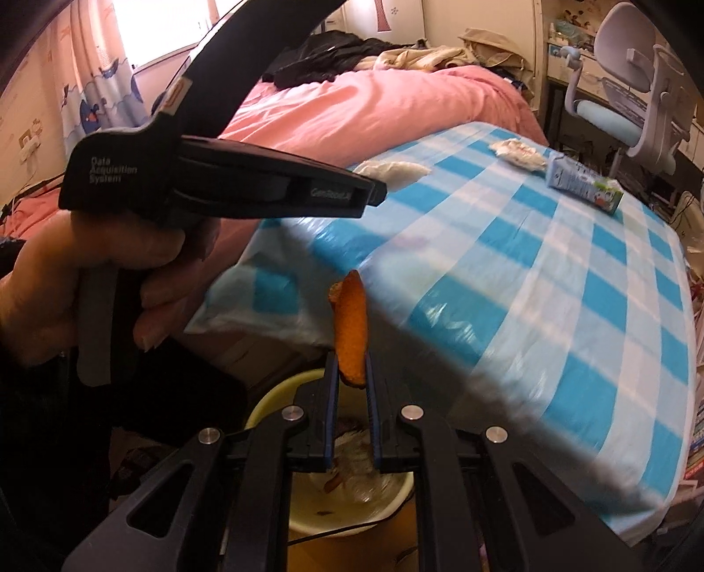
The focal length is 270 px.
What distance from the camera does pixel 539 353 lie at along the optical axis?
0.14 m

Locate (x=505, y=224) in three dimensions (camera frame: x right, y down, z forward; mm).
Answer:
(155, -72, 235)

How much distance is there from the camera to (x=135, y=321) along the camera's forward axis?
3.77 inches

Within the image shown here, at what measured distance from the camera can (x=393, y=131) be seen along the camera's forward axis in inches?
14.11

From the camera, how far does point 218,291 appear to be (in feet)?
0.98

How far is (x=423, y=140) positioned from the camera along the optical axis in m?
0.38

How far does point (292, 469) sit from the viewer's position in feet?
0.21

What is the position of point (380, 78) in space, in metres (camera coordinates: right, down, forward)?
(0.080, -0.610, 0.580)

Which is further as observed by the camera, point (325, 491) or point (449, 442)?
point (325, 491)

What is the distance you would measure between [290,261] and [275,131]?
19.1cm

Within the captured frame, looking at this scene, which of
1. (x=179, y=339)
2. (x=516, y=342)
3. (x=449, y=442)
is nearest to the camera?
(x=449, y=442)

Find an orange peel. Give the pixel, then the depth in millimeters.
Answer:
(351,328), 127 millimeters

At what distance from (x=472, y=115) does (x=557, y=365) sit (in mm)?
568

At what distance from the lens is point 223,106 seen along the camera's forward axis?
0.06m

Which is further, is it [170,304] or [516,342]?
[516,342]

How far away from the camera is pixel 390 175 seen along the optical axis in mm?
177

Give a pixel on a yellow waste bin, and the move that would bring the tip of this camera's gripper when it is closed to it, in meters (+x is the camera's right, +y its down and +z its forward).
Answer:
[352,497], offset (0.000, 0.284, 0.215)

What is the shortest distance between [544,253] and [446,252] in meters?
0.10

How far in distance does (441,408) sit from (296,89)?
977mm
